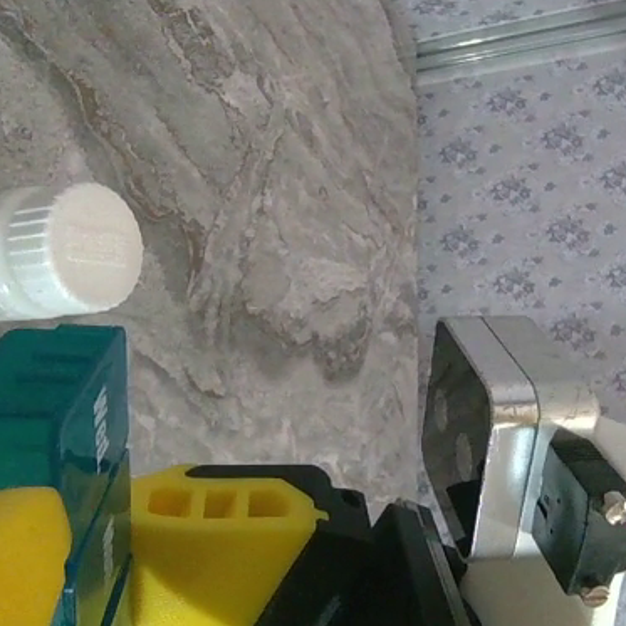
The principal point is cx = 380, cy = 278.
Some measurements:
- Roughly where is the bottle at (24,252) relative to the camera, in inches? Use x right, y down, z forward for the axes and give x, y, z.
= (-4.1, -0.3, 7.6)
